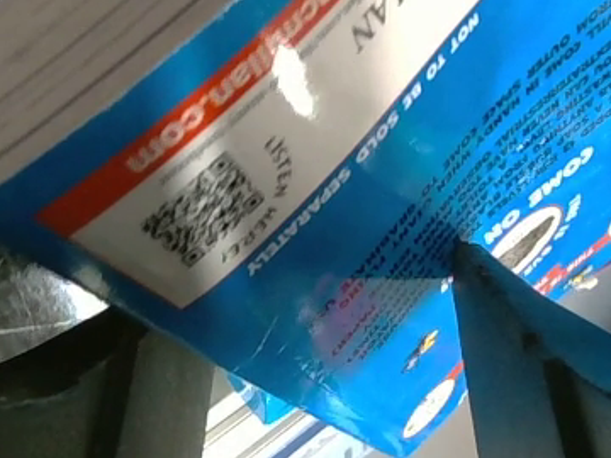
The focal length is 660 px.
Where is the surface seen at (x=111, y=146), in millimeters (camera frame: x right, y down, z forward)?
(-21, -9, 73)

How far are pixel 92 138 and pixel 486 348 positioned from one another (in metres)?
0.08

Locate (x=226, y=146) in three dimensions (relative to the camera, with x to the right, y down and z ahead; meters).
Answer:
(-0.010, -0.010, 0.083)

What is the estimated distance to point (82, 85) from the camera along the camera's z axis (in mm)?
70

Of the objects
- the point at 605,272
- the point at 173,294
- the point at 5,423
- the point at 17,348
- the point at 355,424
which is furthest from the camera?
the point at 605,272

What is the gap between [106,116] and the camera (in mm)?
70

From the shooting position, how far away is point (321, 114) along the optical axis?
0.09m

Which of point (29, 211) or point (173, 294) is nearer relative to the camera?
point (29, 211)

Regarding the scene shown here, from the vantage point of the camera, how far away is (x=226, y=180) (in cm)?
8.6

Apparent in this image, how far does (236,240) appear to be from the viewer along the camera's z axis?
3.72 inches

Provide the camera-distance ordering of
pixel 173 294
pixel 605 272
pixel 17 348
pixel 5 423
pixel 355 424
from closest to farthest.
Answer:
pixel 5 423 < pixel 173 294 < pixel 17 348 < pixel 355 424 < pixel 605 272

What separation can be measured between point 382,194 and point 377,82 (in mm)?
23

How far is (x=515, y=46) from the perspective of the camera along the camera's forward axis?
107 mm

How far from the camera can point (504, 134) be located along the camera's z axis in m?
0.12

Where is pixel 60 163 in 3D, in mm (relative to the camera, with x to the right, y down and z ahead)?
(-26, -7, 71)

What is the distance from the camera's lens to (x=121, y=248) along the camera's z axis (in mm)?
83

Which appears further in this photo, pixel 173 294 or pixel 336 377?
pixel 336 377

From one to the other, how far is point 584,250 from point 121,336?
14.2 centimetres

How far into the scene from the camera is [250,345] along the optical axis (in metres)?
0.11

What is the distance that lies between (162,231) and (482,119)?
0.06 meters

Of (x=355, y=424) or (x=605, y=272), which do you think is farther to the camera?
(x=605, y=272)

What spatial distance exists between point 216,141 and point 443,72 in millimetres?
40
